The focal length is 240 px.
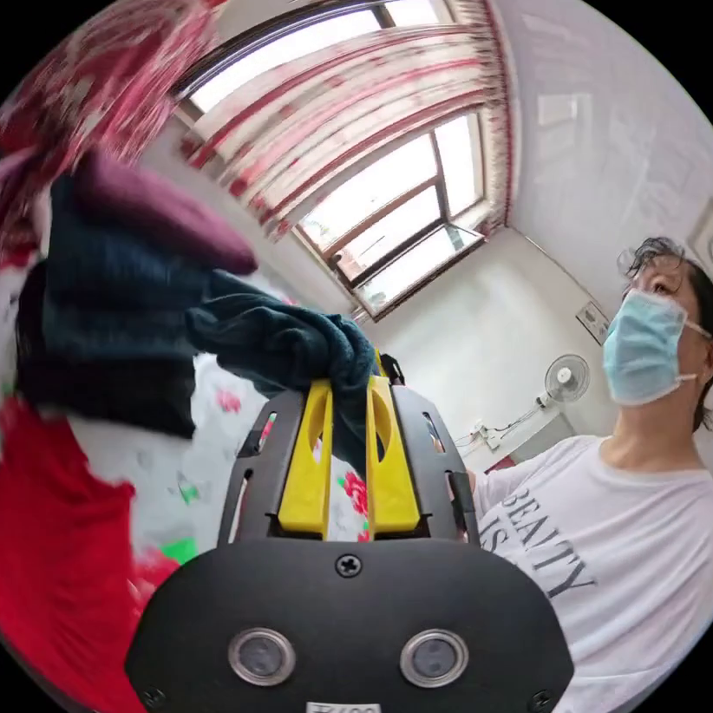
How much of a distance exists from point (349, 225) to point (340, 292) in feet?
2.233

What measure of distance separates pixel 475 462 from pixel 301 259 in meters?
2.567

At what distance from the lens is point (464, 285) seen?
2.628 metres

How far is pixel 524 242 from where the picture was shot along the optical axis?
239.8 centimetres

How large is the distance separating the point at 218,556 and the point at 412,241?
9.728 feet

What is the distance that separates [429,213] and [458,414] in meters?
2.214

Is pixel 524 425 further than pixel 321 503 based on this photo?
Yes

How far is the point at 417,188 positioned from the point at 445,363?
1.836 m

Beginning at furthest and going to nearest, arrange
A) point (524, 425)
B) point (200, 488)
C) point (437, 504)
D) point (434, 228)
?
point (434, 228) → point (524, 425) → point (200, 488) → point (437, 504)

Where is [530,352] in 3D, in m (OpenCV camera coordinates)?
(1.830, -0.073, 2.195)

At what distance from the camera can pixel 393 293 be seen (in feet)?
8.745

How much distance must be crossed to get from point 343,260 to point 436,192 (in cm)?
124.6

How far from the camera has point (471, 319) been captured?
254.0 cm

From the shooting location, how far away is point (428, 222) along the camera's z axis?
8.253 ft

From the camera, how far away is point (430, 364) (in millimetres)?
2641

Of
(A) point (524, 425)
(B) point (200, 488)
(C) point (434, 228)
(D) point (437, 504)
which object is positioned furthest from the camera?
(C) point (434, 228)

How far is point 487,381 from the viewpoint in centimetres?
235.3

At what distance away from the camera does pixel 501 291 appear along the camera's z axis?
2440mm

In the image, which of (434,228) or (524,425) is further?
(434,228)

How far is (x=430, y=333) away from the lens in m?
2.701

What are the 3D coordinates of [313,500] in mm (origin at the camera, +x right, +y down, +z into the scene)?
(-13, 42, 63)

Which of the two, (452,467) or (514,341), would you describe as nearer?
(452,467)

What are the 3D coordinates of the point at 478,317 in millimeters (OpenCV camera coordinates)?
(1351, -455, 2511)
